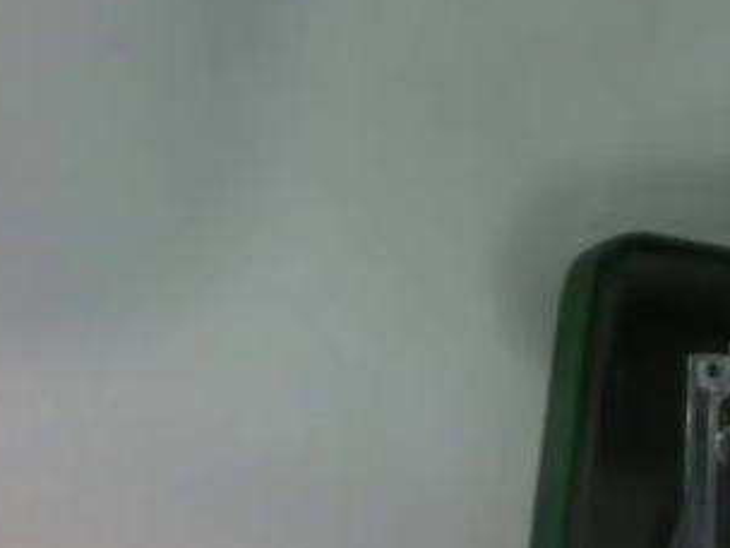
Query: How far back from the lens is the spot at (130, 498)? Roughly is fine. Reply in plain English.
Result: 20 cm.
Query: How far back from the lens is the spot at (714, 51)? Roughly is fine. Reply in plain English.
Result: 23 cm.
Query: How far back from the lens is the spot at (255, 143)? Roughly is fine. Reply in plain English.
Result: 21 cm.
Query: How far back from the lens is the spot at (392, 104)? Roughly is fine. Reply in plain English.
Result: 22 cm.
Query: How far back from the lens is the spot at (162, 481)? Roughly is fine. Reply in plain English.
Result: 20 cm.
Query: How far back from the lens is the spot at (723, 171)? Roughly is fine. Reply in plain English.
Result: 23 cm.
Query: What's the camera depth reading for the spot at (723, 265)? Roughly is fine. Reply in plain English.
Result: Somewhere near 21 cm.
